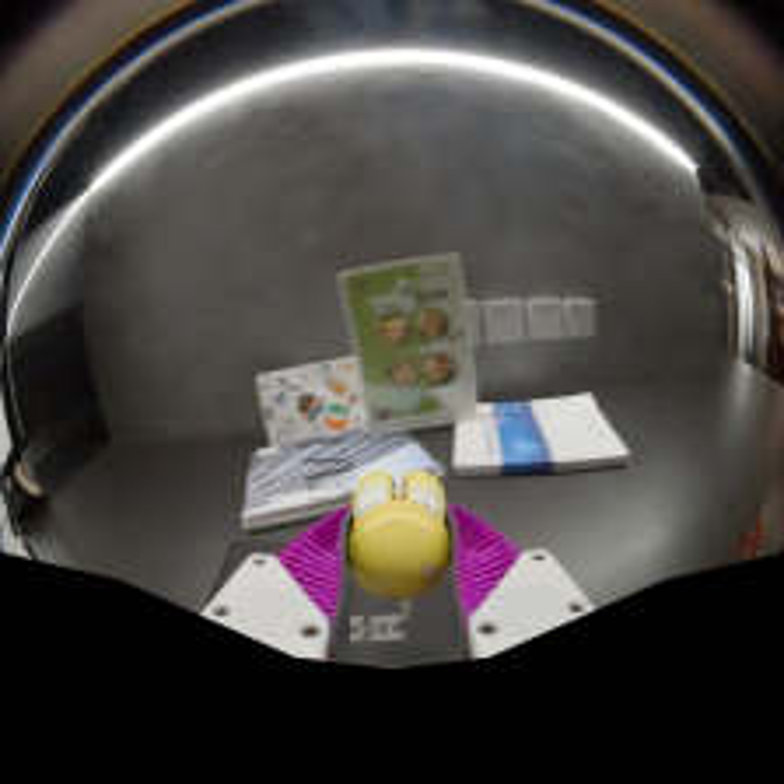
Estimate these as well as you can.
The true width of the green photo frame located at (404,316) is 209 millimetres.
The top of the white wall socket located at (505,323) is 233 millimetres above the table.
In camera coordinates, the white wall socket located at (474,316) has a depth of 600 millimetres.
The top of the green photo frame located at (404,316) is 309 millimetres above the table.
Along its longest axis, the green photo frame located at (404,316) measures 313 millimetres.
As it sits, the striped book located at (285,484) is 20 millimetres tall.
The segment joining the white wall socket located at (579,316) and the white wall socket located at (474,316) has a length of 266 millimetres.
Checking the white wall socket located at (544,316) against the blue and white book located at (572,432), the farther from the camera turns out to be the white wall socket.
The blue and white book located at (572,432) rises 33 millimetres from the table.
